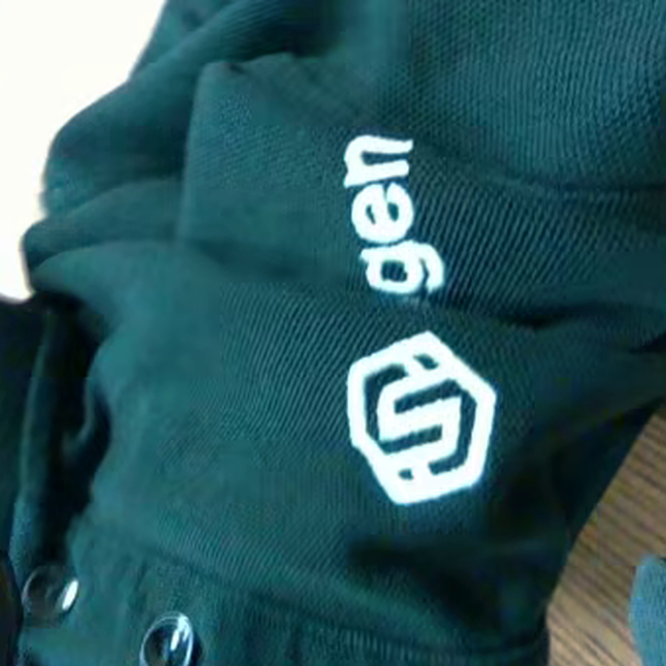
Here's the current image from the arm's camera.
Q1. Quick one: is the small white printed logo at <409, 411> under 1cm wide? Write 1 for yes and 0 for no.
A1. 0

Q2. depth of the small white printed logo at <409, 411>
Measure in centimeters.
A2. Approximately 9.1cm.

